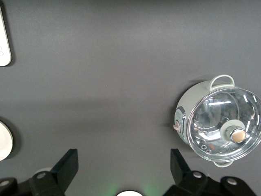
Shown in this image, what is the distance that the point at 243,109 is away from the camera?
48.4 cm

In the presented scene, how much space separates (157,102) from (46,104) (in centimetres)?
41.2

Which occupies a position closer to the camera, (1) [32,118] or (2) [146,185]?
(1) [32,118]

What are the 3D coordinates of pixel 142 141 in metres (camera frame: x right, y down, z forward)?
(0.044, 0.172, 0.627)

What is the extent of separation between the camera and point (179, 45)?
0.53 m

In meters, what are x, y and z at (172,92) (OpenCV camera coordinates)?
(0.148, -0.024, 0.574)

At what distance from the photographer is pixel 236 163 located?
659 millimetres

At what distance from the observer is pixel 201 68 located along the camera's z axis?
1.810 feet

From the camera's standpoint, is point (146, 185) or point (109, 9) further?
point (146, 185)

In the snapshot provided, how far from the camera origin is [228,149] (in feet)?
1.54

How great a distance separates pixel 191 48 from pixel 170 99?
0.19m

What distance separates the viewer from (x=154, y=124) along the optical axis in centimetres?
60.7

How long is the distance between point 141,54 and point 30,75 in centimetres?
39.8

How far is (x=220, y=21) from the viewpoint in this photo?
20.18 inches

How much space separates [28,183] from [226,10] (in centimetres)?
64.5

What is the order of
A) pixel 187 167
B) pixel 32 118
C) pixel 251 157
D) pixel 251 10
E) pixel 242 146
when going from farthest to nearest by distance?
pixel 251 157
pixel 32 118
pixel 251 10
pixel 242 146
pixel 187 167

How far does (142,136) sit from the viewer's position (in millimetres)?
620
